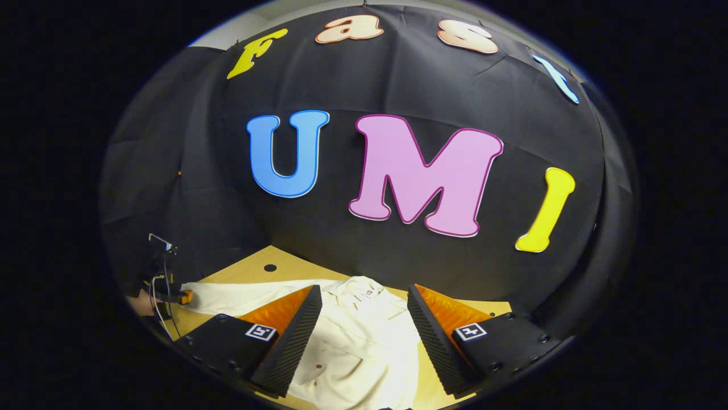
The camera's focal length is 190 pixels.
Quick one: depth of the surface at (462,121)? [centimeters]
I'd say 36.8 cm.
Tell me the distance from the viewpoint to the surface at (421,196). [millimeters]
About 465 mm from the camera.
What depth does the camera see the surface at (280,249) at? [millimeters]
Its depth is about 741 mm.
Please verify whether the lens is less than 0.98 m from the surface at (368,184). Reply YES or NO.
YES
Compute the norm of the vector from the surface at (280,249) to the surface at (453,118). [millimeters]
I get 852 mm.
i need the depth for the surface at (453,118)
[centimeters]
Looks like 37.1 cm.
